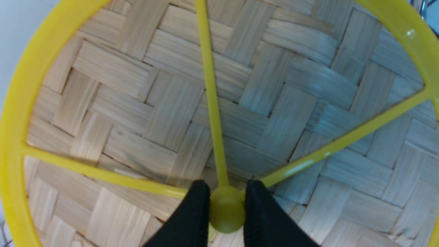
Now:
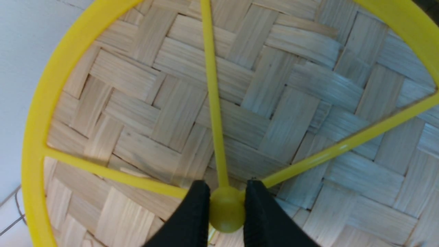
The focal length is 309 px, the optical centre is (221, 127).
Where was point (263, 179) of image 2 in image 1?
moved
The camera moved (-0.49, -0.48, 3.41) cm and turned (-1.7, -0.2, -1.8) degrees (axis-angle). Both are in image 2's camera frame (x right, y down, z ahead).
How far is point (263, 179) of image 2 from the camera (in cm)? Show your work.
Same point in image 1: it moved, so can't triangulate
Depth by eye ~ 12.8 cm
